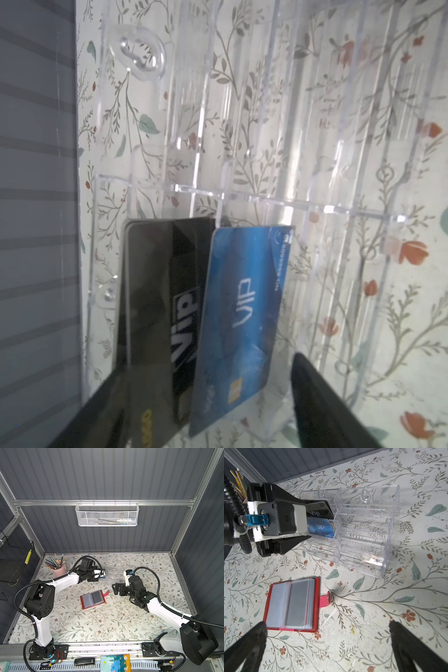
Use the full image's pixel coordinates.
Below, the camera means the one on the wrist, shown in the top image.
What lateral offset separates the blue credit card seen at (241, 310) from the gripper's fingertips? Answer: Probably 0.013 m to the right.
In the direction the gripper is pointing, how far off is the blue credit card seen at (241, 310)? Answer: 0.020 m along the approach axis.
